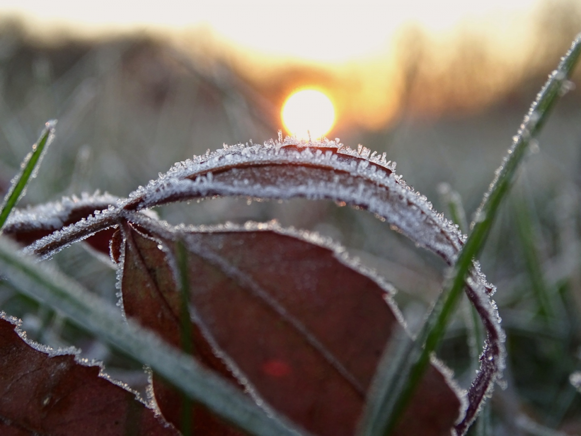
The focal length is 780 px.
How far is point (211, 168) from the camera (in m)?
0.09
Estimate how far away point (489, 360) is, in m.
0.09
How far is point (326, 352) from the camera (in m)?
0.10
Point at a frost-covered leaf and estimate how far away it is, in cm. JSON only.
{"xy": [313, 183], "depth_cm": 9.2}
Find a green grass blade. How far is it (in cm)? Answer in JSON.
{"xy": [533, 261], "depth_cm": 15.0}
